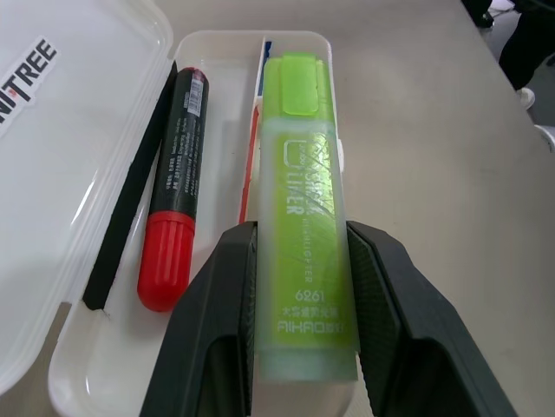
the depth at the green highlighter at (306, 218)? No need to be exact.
9 centimeters.
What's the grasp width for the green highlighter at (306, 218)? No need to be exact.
2 centimeters.
